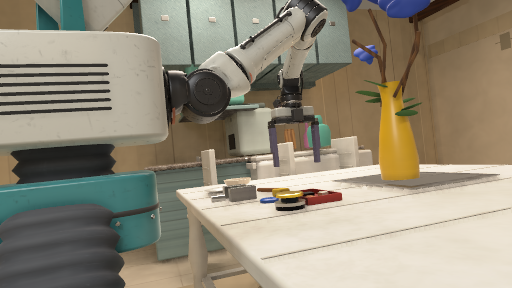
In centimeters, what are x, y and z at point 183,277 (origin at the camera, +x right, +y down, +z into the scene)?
(-58.0, 106.9, 269.0)

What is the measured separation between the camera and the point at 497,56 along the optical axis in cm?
449.2

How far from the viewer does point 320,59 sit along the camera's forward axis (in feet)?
12.243

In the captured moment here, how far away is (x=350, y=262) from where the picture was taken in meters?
0.559

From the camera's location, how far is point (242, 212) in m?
1.139

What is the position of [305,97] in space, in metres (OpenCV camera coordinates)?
(0.714, -0.670, 4.843)

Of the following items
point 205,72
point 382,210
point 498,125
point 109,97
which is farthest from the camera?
point 498,125

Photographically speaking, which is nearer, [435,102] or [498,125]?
[498,125]

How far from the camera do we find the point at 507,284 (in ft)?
1.396

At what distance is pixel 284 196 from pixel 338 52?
121.93 inches

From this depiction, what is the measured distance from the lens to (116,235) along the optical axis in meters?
0.484

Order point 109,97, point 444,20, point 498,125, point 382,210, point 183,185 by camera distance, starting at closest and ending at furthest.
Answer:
point 109,97, point 382,210, point 183,185, point 498,125, point 444,20

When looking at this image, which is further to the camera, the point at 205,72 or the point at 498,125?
the point at 498,125

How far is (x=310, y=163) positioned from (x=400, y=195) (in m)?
2.229

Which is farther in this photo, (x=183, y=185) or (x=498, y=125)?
(x=498, y=125)

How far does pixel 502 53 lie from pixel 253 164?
3.753m

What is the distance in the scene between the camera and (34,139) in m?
0.459

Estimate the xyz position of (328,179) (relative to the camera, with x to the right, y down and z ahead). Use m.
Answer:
(0.423, 0.207, 1.962)

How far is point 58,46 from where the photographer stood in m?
0.475

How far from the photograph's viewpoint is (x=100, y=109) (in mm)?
486

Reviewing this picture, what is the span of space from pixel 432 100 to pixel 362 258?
5753 mm

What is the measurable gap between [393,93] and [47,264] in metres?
1.484

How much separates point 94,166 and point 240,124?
3.111 m
